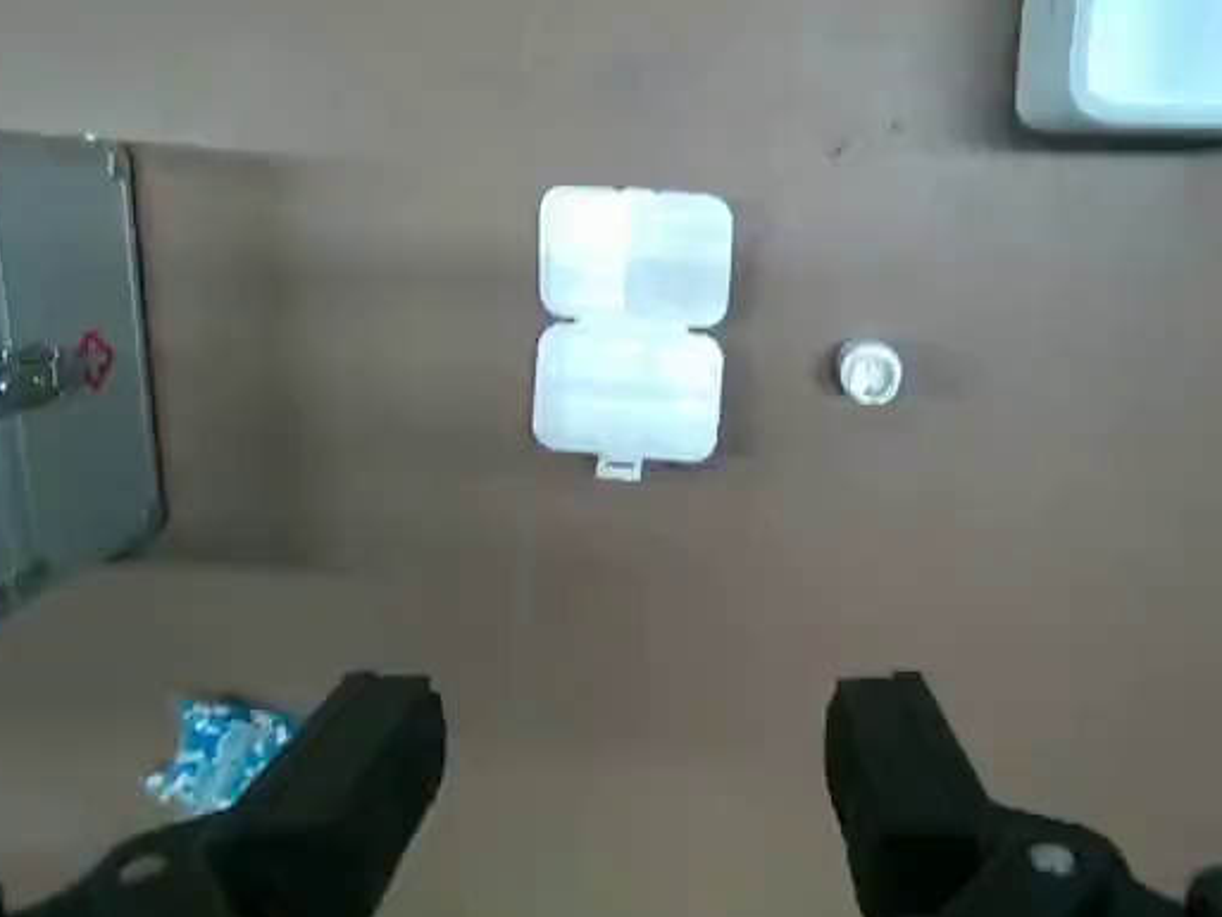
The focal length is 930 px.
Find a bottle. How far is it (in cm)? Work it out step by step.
Position in the image: (870, 372)
Edge pixels: (832, 373), (901, 373)
Apparent size = 901 - 832 = 69 px
Real size: about 3.8 cm
Depth = focal length * real size / apparent size = 930 * 3.8 / 69 = 51.2 cm
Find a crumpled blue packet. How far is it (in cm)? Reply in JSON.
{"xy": [213, 749], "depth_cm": 61.2}
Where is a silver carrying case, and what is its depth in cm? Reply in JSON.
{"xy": [34, 372], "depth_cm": 47.1}
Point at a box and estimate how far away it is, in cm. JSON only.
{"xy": [630, 325], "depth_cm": 53.9}
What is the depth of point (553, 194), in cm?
51.8
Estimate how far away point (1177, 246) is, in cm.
51.8
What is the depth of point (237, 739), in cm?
61.4
